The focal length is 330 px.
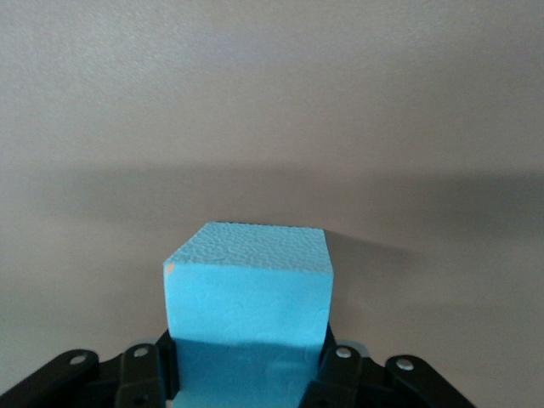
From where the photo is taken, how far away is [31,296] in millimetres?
199

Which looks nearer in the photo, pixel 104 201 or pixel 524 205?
pixel 524 205

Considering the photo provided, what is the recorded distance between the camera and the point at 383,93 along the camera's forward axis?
5.62 inches

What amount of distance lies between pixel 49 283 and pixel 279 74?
0.584ft

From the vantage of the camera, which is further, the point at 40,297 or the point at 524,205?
the point at 40,297

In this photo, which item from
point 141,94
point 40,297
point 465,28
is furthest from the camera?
point 40,297

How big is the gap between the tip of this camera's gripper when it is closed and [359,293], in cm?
5.7

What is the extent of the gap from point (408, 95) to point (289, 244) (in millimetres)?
82

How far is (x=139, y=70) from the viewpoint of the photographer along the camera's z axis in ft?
0.502

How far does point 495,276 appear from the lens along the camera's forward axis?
0.158 metres

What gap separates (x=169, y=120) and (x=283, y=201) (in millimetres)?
67

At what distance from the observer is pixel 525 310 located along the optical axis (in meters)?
0.161

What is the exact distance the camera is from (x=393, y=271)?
0.539 ft

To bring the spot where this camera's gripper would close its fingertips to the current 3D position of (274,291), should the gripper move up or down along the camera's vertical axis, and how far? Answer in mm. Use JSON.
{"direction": "up", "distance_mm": 35}

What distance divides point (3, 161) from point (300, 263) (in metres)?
0.172

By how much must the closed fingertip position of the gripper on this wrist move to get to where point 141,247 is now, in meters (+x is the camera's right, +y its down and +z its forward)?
(-0.062, -0.040, 0.015)

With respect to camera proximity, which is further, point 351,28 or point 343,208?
point 343,208

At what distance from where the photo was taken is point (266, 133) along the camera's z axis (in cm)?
15.4

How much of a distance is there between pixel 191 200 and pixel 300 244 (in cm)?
6.5

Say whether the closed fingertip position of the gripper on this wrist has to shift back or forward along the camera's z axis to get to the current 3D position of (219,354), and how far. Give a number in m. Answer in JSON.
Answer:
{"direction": "back", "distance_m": 0.048}

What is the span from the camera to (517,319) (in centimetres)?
16.3

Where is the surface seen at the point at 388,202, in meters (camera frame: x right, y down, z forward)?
(0.054, -0.002, 0.155)

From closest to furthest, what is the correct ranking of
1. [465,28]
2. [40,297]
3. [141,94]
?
[465,28], [141,94], [40,297]

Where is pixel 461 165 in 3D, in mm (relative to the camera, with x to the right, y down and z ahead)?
(84, -19, 147)

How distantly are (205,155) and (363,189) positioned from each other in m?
0.078

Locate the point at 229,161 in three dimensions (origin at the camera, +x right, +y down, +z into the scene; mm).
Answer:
(-22, -22, 160)

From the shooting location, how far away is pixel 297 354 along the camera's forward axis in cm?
11.5
